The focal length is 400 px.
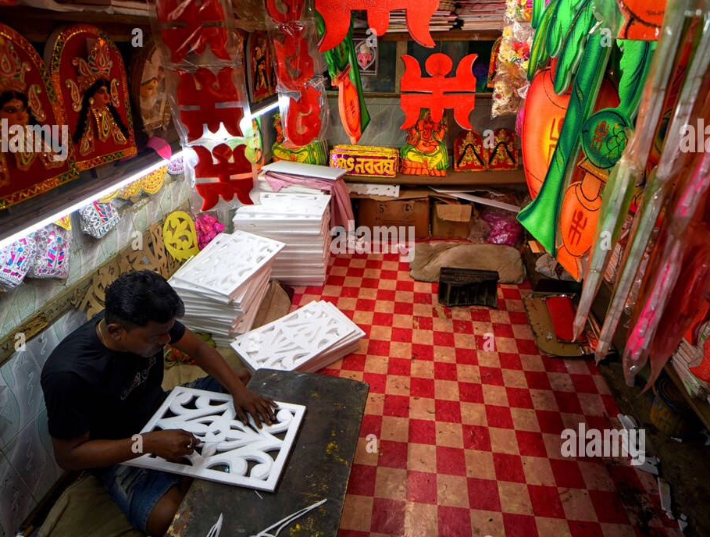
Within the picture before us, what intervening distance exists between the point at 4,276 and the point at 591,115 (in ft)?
10.7

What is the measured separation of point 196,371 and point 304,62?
2.54 metres

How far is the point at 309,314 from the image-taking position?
13.4 ft

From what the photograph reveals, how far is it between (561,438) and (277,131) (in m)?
5.09

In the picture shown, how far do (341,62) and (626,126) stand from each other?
6.73 feet

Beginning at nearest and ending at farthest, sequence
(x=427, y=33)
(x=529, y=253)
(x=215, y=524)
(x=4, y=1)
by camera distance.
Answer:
(x=4, y=1) < (x=215, y=524) < (x=427, y=33) < (x=529, y=253)

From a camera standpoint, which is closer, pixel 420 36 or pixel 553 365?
pixel 420 36

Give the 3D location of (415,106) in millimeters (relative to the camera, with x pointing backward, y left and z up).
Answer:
(-3434, -525, 1368)

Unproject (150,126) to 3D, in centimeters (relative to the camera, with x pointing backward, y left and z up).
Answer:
(-242, 118, 82)

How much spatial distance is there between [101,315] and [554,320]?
3992 millimetres

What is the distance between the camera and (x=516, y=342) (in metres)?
4.04

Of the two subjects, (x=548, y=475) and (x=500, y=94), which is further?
(x=500, y=94)

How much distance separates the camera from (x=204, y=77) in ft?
6.24

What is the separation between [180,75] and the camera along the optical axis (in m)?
1.89

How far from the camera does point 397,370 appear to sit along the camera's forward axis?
147 inches

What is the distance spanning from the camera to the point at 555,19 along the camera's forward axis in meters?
2.50

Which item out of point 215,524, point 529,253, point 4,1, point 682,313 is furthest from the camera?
point 529,253

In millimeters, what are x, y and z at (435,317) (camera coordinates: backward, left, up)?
(-4420, -901, -546)

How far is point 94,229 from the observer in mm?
2963

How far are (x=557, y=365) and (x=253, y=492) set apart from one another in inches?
118

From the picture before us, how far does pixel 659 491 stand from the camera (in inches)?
104

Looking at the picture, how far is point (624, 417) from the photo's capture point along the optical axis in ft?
10.4

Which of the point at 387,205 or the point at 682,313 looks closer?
the point at 682,313
